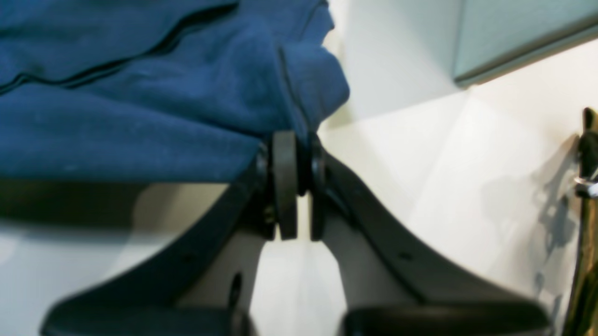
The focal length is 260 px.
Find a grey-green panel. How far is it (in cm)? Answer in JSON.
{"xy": [523, 32], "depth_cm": 20.4}
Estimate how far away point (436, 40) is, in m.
0.268
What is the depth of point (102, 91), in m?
0.172
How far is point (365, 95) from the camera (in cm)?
24.1
